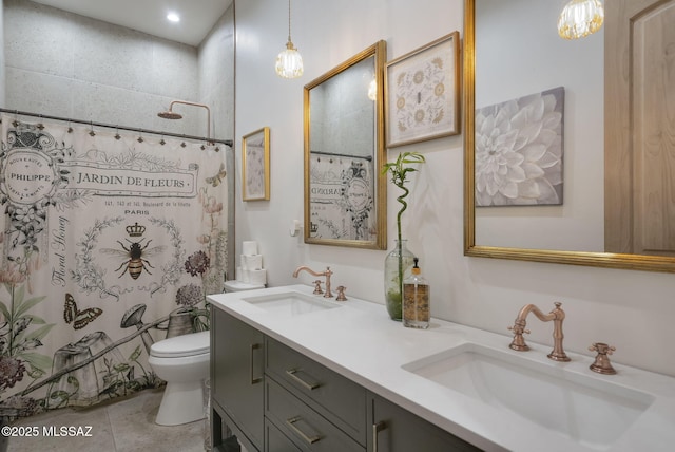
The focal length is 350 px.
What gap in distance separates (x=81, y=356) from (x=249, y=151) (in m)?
1.73

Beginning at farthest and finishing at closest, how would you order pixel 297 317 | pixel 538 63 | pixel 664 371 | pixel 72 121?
pixel 72 121
pixel 297 317
pixel 538 63
pixel 664 371

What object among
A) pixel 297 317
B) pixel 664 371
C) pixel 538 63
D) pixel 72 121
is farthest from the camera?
pixel 72 121

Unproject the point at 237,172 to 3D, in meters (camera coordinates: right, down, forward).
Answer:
(-0.80, -0.42, 2.81)

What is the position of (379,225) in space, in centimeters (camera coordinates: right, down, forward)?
(18, 0, 154)

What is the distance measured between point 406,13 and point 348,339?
1277 millimetres

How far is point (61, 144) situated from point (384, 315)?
2.21 meters

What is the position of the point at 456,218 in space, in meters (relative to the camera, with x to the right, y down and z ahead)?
(0.42, -0.03, 1.25)

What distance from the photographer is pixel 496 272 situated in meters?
1.14

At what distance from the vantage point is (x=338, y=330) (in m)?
1.18

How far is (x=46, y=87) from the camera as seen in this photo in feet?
9.14

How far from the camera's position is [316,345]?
40.1 inches

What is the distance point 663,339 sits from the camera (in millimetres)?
829

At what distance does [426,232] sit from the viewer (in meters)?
1.36

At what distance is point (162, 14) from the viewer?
2.98 m

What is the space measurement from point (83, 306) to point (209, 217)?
97cm

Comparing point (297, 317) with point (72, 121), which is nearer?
point (297, 317)

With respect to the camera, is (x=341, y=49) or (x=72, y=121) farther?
(x=72, y=121)

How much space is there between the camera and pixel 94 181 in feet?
7.47

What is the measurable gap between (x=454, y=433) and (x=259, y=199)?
6.69ft

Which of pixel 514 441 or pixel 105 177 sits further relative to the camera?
pixel 105 177

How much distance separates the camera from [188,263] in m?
2.61

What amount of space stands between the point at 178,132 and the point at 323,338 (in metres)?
3.02
